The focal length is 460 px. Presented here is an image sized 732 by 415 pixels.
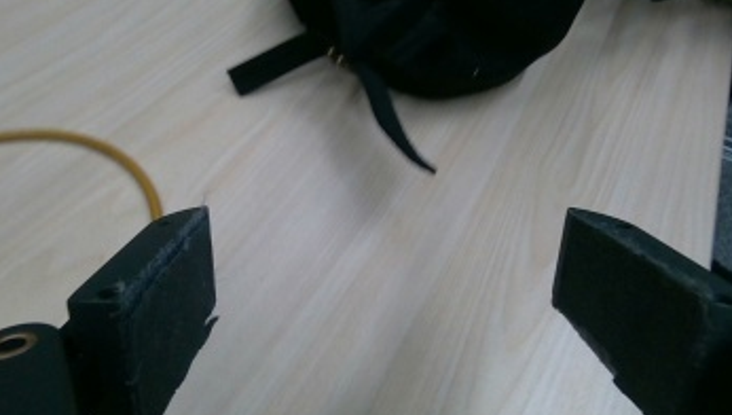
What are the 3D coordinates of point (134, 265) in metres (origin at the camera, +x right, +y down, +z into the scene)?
(-0.037, 0.009, 0.071)

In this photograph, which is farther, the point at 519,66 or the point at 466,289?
the point at 519,66

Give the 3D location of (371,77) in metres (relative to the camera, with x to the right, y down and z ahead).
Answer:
(0.002, -0.066, 0.234)

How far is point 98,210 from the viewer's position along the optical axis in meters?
0.211

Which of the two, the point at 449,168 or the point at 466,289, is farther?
the point at 449,168

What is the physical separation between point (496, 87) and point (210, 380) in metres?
0.227

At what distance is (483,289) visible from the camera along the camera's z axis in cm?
20.4

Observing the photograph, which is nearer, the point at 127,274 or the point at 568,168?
the point at 127,274

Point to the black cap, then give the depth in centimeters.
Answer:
(436,15), 24.8 centimeters

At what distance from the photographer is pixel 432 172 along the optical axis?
0.749 ft

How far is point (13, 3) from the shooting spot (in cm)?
30.3

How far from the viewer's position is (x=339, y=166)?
0.239 metres

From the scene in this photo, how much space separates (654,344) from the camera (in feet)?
0.242

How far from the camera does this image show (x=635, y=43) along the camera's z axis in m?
0.326

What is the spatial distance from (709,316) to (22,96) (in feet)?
1.040

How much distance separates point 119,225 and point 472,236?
16.5 centimetres

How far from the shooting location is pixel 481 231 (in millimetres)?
222

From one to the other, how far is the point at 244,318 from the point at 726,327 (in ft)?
0.526
